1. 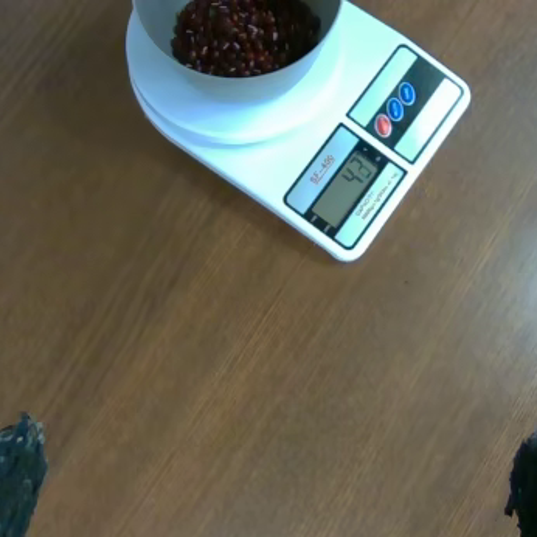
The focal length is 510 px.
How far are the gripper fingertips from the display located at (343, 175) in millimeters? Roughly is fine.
approximately 258 millimeters

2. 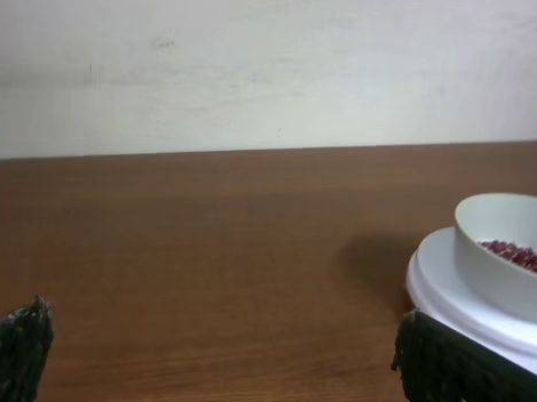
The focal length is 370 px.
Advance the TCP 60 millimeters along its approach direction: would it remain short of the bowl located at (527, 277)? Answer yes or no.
yes

